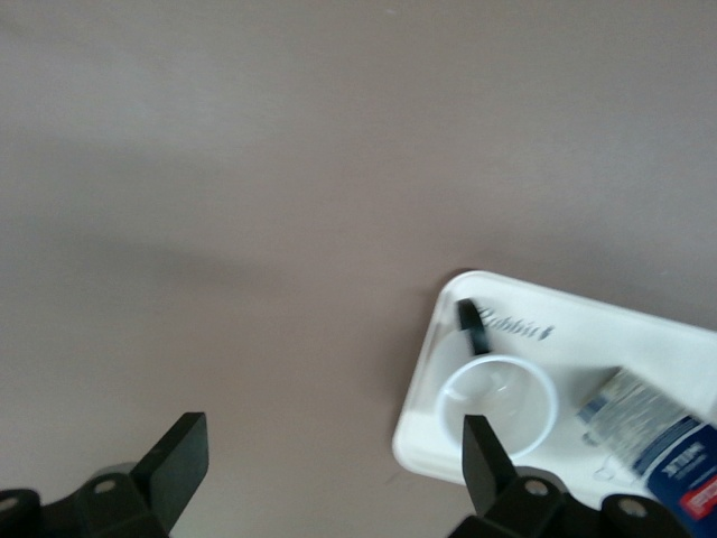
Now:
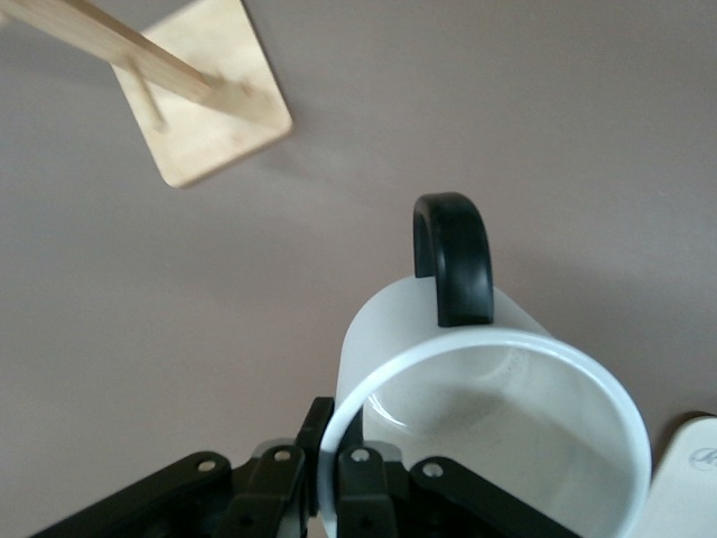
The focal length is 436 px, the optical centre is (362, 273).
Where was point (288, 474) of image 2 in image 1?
on the gripper
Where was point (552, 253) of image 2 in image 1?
[281, 98]
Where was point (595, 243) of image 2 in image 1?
[326, 81]
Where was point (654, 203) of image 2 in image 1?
[385, 24]
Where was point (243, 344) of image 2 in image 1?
out of view
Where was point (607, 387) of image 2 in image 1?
moved
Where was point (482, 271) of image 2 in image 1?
moved
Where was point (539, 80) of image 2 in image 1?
out of view
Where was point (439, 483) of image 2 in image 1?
on the gripper
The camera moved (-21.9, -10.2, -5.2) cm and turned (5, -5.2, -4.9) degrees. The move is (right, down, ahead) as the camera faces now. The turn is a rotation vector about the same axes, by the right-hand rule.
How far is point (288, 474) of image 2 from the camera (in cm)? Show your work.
Match in image 1: it moves with the camera, so can't triangulate
Estimated depth: about 10.8 cm
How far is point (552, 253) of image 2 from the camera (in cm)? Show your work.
Match in image 1: (281, 98)
Lens distortion: small
Corrected for the turn = (281, 98) rotated by (-5, 5.2, 4.9) degrees = (336, 138)
Parallax in x = 336 - 552 = -216 px
Pixels from centre = 336 - 362 = -26 px
Depth = (focal length * move right - pixels from centre * move ahead) / parallax = (436 * (-21.9) - (-26) * (-5.2)) / (-216) = (-9548.4 - 135.2) / (-216) = -9683.6 / (-216) = 44.8 cm
